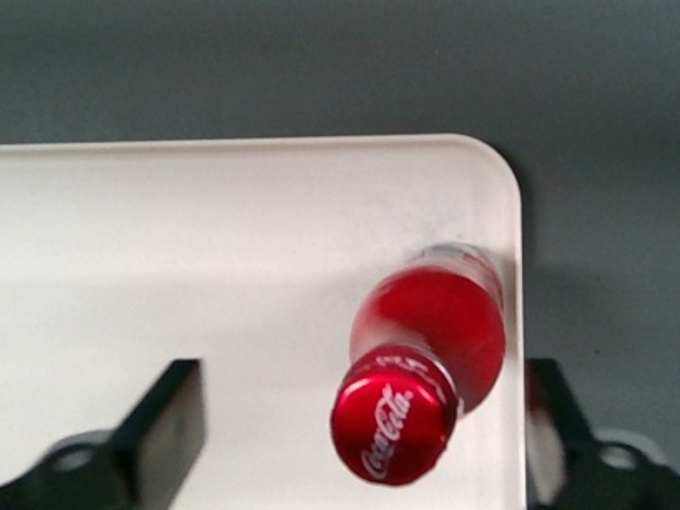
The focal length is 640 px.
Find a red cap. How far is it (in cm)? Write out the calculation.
Position in the image: (398, 404)
Opposite edges: (371, 481), (416, 349)
Size in the image = √((416 − 371)² + (481 − 349)²) = 139 px
True size ≈ 3.3 cm
Depth = focal length × true size / size in the image = 640 × 3.3 / 139 = 15.2 cm
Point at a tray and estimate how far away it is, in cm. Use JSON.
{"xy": [35, 279], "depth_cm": 34.8}
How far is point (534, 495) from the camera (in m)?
0.311
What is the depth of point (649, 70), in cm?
31.8
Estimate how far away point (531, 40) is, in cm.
32.6
